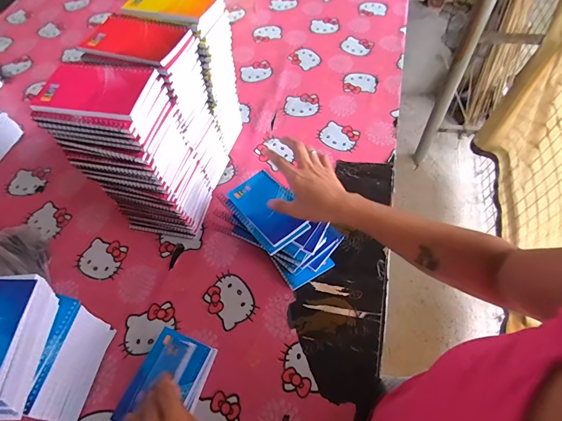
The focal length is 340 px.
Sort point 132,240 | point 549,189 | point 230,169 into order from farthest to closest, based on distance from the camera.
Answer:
point 549,189
point 230,169
point 132,240

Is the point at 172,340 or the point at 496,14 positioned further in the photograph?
the point at 496,14

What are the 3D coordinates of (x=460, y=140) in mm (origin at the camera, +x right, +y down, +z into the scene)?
(1012, -392, 1956)

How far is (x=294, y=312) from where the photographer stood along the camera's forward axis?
0.544 m

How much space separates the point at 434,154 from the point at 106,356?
1896 mm

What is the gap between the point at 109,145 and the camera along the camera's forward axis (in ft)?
1.395

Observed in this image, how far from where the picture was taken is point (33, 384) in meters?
0.408

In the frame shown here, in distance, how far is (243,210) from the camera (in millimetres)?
572

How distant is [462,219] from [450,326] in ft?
1.939

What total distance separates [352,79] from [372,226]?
0.506 metres

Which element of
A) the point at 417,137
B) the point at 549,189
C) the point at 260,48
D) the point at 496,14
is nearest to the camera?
the point at 260,48

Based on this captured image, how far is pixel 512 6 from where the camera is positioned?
61.56 inches

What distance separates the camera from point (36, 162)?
0.748 m

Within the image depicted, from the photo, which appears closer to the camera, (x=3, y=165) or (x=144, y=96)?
(x=144, y=96)

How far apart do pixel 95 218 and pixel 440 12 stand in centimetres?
193.3

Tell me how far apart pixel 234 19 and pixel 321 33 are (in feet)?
0.859

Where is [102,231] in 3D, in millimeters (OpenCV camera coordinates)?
(-334, 40, 642)

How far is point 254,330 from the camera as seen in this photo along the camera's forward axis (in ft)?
1.756

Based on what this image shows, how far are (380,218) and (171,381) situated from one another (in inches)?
12.98

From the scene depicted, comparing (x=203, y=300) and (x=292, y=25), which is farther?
(x=292, y=25)

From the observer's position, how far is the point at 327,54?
89.9 cm

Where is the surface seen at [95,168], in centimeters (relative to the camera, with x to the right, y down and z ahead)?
(-25.9, -5.8, 48.2)

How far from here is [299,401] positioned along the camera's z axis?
0.481 meters
